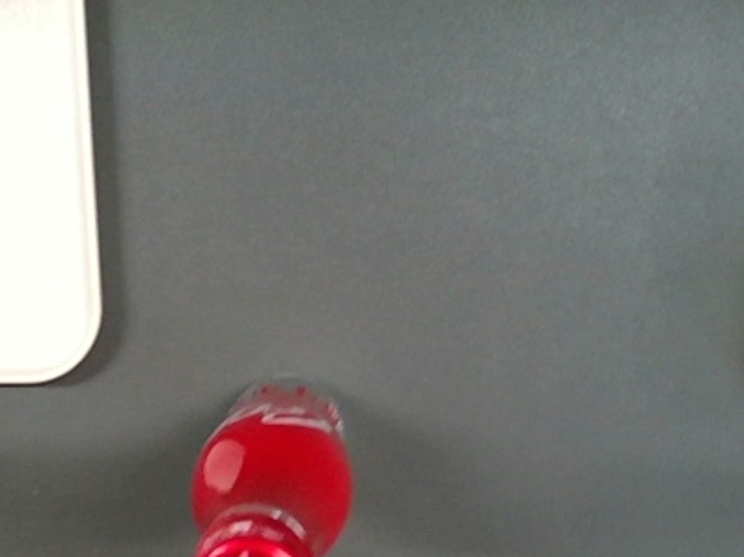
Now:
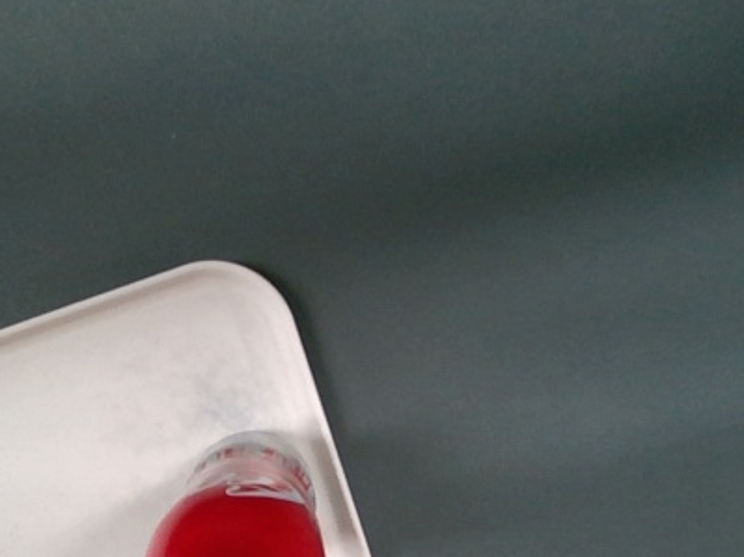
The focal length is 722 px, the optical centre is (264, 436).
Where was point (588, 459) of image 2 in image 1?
[334, 59]
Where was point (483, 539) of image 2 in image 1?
[211, 112]
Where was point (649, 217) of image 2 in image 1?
out of view
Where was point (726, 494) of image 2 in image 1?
[460, 143]
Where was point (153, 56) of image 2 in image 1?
out of view
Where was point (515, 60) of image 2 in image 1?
out of view
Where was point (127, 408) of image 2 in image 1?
out of view
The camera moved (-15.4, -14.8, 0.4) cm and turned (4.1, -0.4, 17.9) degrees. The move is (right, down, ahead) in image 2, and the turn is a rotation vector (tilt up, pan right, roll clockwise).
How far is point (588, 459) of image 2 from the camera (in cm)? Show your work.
Match in image 1: (334, 59)
Lens distortion: small
With the camera's turn undone = (334, 59) rotated by (-4.1, 0.4, -17.9) degrees = (229, 118)
Disparity in x = 229 − 588 = -359 px
Pixels from centre = 229 − 264 = -35 px
Depth = (focal length × move right − pixels from centre × move ahead) ÷ disparity = (722 × (-15.4) − (-35) × 0.4) ÷ (-359) = (-11118.8 − (-14)) ÷ (-359) = -11104.8 ÷ (-359) = 30.9 cm
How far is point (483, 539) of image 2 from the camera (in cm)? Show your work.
Match in image 1: (211, 112)
Lens distortion: small
With the camera's turn undone = (211, 112) rotated by (-4.1, 0.4, -17.9) degrees = (131, 202)
Disparity in x = 131 − 483 = -352 px
Pixels from centre = 131 − 264 = -133 px
Depth = (focal length × move right − pixels from centre × move ahead) ÷ disparity = (722 × (-15.4) − (-133) × 0.4) ÷ (-352) = (-11118.8 − (-53.2)) ÷ (-352) = -11065.6 ÷ (-352) = 31.4 cm
